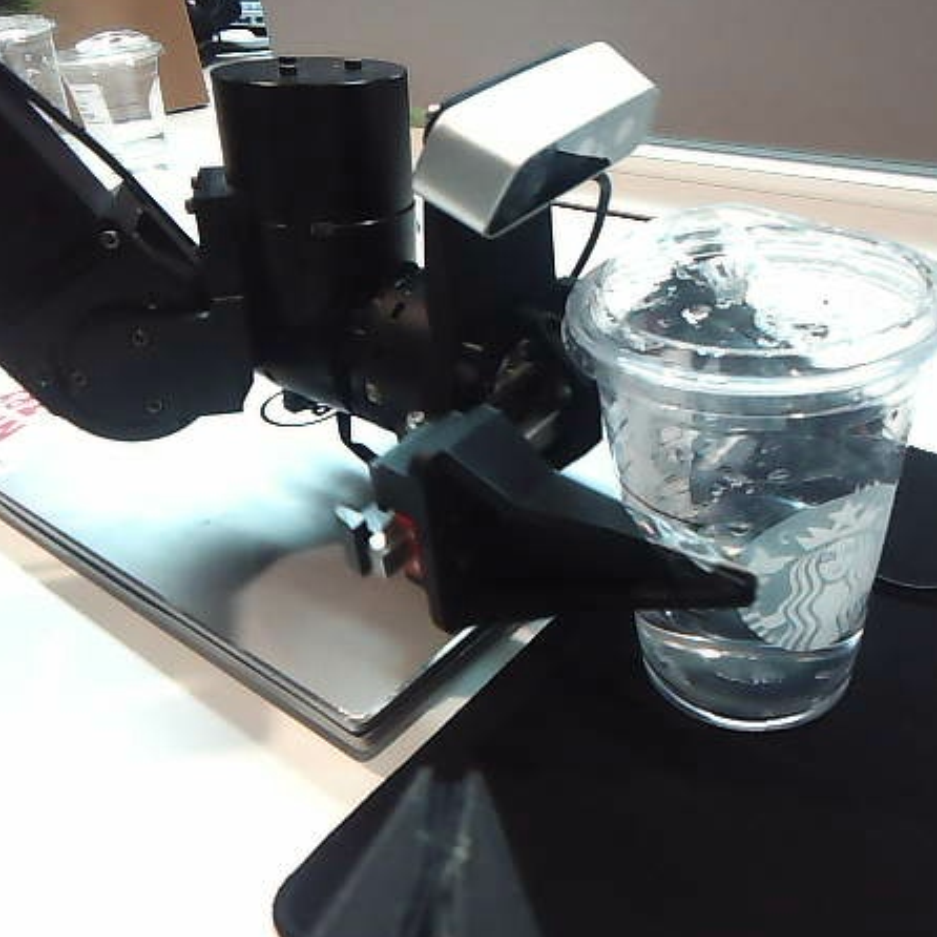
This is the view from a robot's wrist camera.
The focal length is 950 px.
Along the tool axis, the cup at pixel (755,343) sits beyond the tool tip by 0.13 metres.
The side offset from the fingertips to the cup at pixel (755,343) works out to 0.05 metres to the right.
